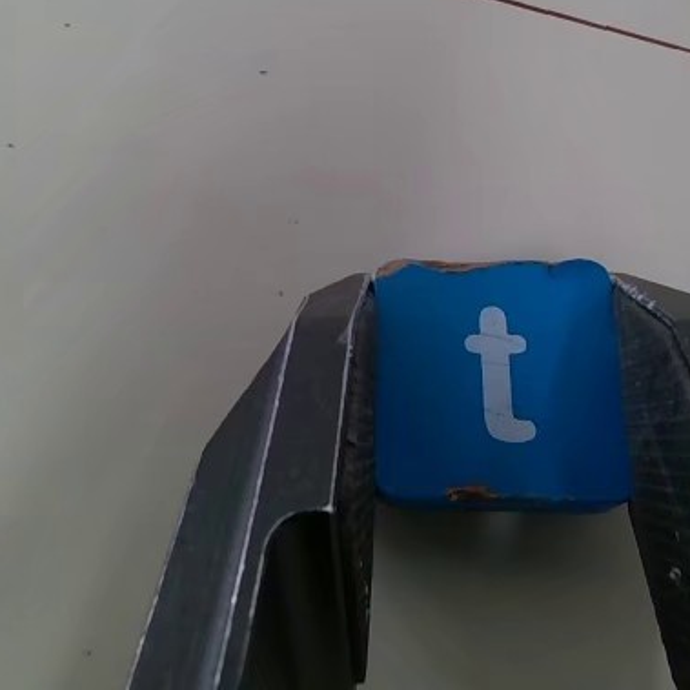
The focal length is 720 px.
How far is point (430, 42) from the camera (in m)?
0.143
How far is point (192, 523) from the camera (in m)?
0.061
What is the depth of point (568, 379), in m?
0.093
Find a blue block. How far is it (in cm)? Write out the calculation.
Location: (501, 412)
Edges: (502, 265), (504, 509)
Span in pixels = √((504 - 502)² + (509 - 265)²) = 244 px
True span ≈ 3.3 cm
Distance = focal length × true span / span in pixels = 720 × 3.3 / 244 = 9.7 cm
